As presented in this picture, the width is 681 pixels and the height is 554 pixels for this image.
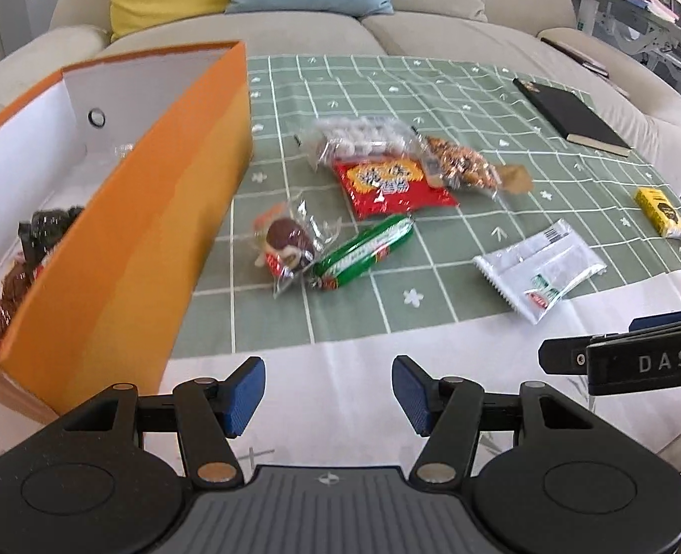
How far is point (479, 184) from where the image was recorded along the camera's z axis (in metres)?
0.305

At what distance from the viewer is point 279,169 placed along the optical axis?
32.7 cm

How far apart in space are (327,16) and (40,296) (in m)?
0.917

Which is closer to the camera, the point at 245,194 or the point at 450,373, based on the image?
the point at 450,373

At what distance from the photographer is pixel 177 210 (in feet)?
0.648

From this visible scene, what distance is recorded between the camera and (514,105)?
1.574 ft

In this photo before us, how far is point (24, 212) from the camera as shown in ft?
0.844

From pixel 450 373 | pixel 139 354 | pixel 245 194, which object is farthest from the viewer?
pixel 245 194

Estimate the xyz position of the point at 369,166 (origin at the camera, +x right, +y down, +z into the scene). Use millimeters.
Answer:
(24, -89, 294)

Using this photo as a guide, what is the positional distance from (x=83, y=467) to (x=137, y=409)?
0.026 meters

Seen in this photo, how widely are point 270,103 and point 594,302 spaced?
1.353 ft

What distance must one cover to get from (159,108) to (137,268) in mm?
230

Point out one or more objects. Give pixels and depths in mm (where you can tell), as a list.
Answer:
- green sausage (361, 251): 238 mm
- orange box (137, 241): 158 mm
- yellow box (661, 211)
- beige sofa (376, 26): 735 mm
- red packet (391, 186): 285 mm
- white packet (541, 267): 254 mm

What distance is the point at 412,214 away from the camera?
0.298 m

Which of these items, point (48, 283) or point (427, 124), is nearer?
point (48, 283)

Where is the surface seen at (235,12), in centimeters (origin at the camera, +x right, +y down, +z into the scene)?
(-26.8, -69.2, 76.8)

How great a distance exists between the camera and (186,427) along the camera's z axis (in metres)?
0.073

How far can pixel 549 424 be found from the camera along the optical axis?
0.254 ft
